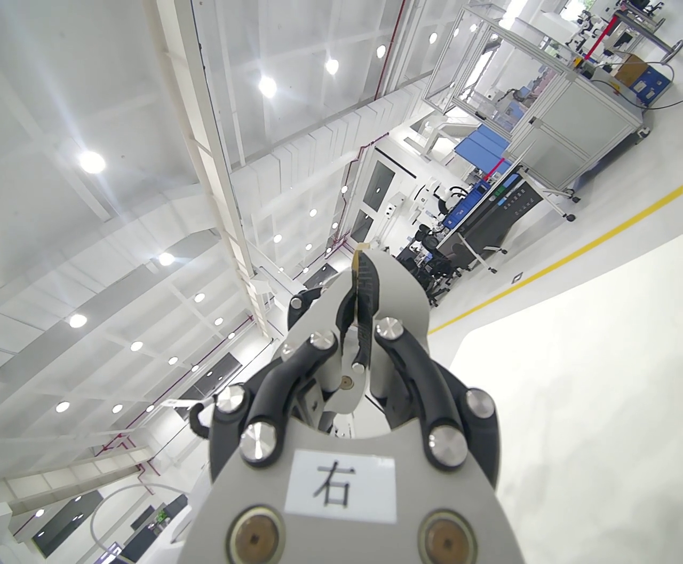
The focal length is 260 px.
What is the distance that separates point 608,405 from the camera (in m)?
0.239

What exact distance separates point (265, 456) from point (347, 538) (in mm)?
26

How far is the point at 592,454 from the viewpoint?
222 millimetres

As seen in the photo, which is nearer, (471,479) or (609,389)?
(471,479)

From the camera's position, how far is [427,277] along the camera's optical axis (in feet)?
15.766

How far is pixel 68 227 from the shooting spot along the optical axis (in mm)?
2524

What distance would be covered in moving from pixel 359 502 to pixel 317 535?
1.1cm

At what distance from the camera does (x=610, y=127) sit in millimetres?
1955

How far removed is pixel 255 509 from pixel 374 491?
0.028 m

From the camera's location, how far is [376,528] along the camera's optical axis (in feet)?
0.168

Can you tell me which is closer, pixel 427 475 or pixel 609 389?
pixel 427 475

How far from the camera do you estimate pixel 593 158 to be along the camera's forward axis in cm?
216.9

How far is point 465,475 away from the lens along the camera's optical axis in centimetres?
6.0

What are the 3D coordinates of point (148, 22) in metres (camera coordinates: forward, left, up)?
(1.870, 1.616, 2.041)

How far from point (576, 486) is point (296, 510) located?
1.083ft

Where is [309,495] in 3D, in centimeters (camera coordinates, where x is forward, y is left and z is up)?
(5.6, 0.7, -5.4)

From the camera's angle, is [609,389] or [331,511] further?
[609,389]
